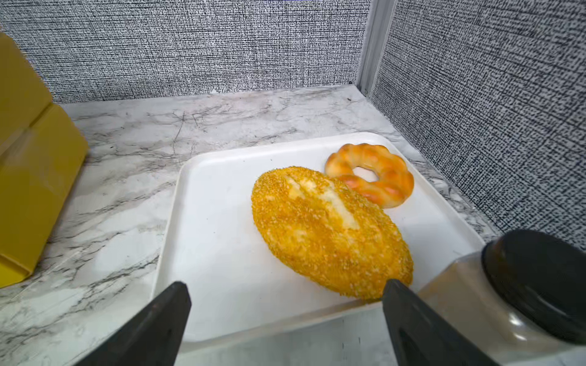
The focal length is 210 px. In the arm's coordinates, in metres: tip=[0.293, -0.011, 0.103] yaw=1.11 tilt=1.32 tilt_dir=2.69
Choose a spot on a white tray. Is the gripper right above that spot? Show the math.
White tray: pixel (251, 298)
Going straight down, the gripper lands at: (288, 347)
Offset right in the image ≈ -0.032 m
Offset up in the image ≈ 0.033 m
Image right, in the arm's axes = (cos(yaw), sin(yaw)) = (cos(1.11), sin(1.11)) = (0.445, 0.896)
Image up, in the arm's axes = (-sin(yaw), cos(yaw)) = (-0.896, 0.445)
Move = offset right * image right + offset up * image up = -0.032 * (0.445, 0.896) + 0.033 * (-0.896, 0.445) = (-0.044, -0.014) m
Goal = tip + move = (0.293, -0.011) + (-0.044, -0.014) = (0.249, -0.025) m
Distance to move = sqrt((-0.044)^2 + (-0.014)^2) = 0.046 m
Lined up (within 0.02 m)? 0.046 >= 0.02, so no
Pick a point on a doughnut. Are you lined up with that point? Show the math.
Doughnut: pixel (389, 191)
Going straight down, the gripper lands at: (288, 347)
Offset right in the image ≈ 0.115 m
Offset up in the image ≈ 0.126 m
Image right, in the arm's axes = (cos(yaw), sin(yaw)) = (cos(1.11), sin(1.11)) = (0.445, 0.896)
Image up, in the arm's axes = (-sin(yaw), cos(yaw)) = (-0.896, 0.445)
Move = offset right * image right + offset up * image up = 0.115 * (0.445, 0.896) + 0.126 * (-0.896, 0.445) = (-0.062, 0.159) m
Goal = tip + move = (0.293, -0.011) + (-0.062, 0.159) = (0.231, 0.148) m
Distance to move = sqrt((-0.062)^2 + 0.159^2) = 0.171 m
Lined up (within 0.02 m)? 0.171 >= 0.02, so no
